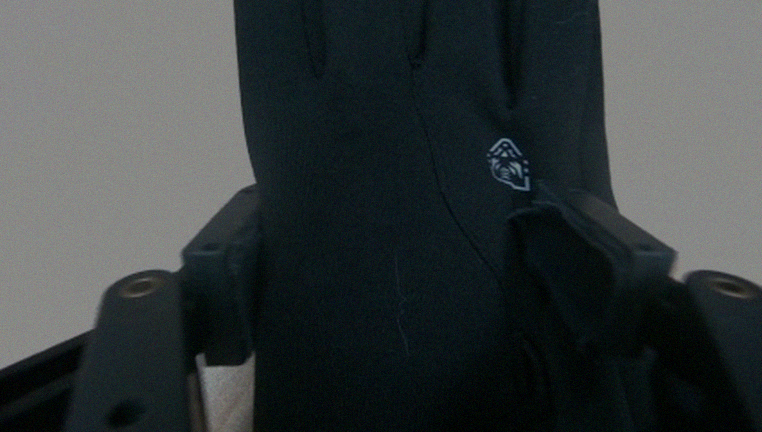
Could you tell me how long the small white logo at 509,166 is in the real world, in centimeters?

1.4

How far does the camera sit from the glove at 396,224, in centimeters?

9.3

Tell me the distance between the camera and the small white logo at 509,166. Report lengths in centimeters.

9.8

